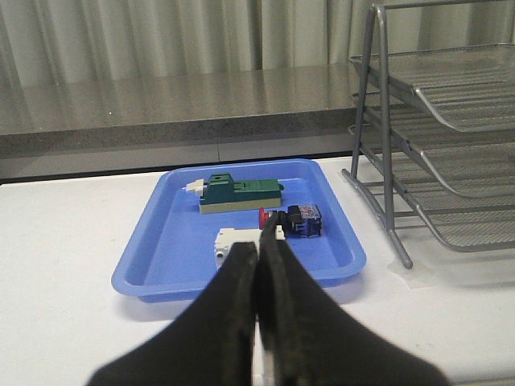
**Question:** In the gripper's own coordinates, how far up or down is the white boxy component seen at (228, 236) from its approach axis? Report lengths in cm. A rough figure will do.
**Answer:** 14 cm down

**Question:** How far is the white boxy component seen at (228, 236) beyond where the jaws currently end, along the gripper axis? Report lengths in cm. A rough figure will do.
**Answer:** 29 cm

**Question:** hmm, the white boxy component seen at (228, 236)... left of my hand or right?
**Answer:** left

